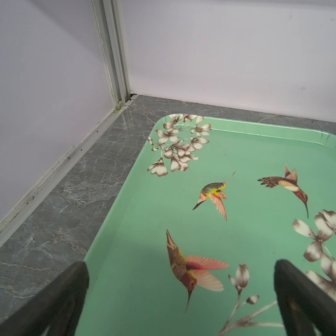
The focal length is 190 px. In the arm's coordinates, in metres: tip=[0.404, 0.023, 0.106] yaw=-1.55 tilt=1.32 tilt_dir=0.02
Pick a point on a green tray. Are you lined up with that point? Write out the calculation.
Green tray: pixel (253, 151)
Where the gripper would land if lowered straight down: (174, 321)
Offset right in the picture ~ 0.124 m
Offset up in the picture ~ 0.198 m
Picture right, in the arm's axes = (cos(yaw), sin(yaw)) = (cos(-1.55), sin(-1.55)) = (0.021, -1.000)
Picture up, in the arm's axes = (-sin(yaw), cos(yaw)) = (1.000, 0.021)
Move = offset right * picture right + offset up * picture up = 0.124 * (0.021, -1.000) + 0.198 * (1.000, 0.021) = (0.201, -0.120) m
Goal = tip + move = (0.404, 0.023) + (0.201, -0.120) = (0.605, -0.097) m
Distance to move = sqrt(0.201**2 + (-0.120)**2) = 0.234 m
Lined up (within 0.02 m)? 0.234 >= 0.02, so no
